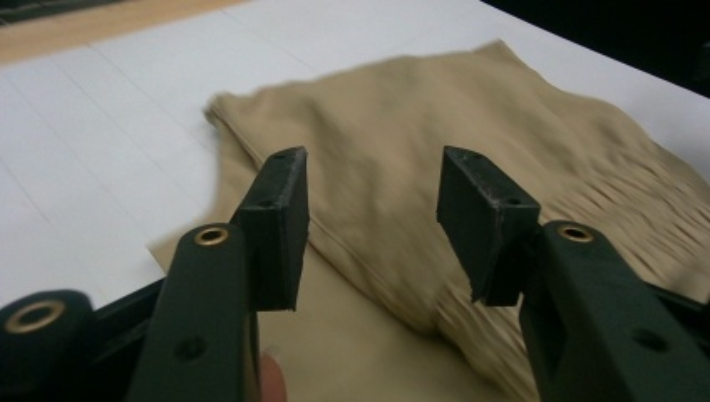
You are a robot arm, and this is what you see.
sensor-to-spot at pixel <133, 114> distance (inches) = 10
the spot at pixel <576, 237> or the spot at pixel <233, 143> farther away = spot at pixel <233, 143>
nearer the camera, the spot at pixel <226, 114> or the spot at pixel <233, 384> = spot at pixel <233, 384>
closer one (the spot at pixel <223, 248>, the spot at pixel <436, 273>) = spot at pixel <223, 248>
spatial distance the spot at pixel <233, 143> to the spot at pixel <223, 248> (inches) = 7
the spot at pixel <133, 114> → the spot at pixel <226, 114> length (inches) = 3
